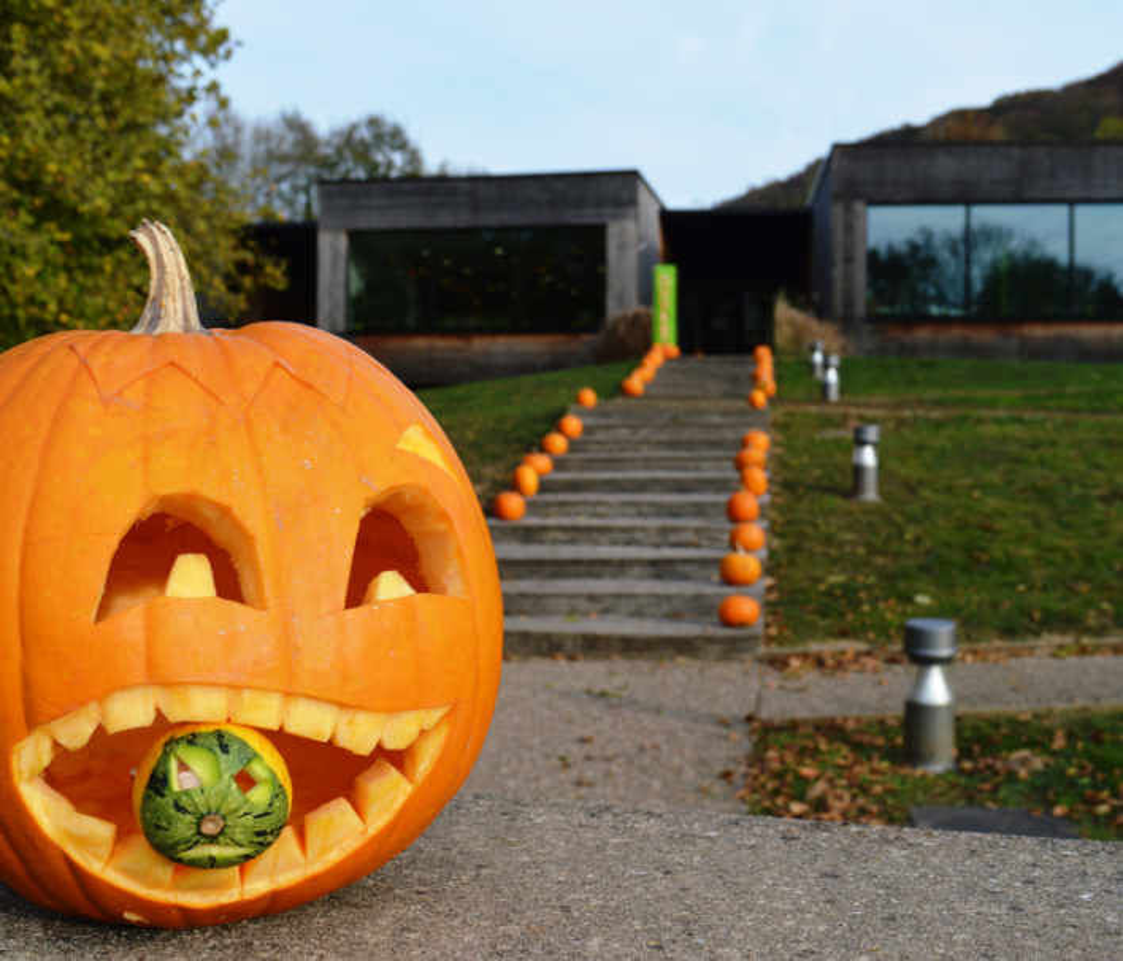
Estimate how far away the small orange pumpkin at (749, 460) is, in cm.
1100.8
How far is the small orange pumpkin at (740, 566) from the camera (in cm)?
835.9
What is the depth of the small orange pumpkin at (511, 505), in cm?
1024.2
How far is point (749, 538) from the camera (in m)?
8.88
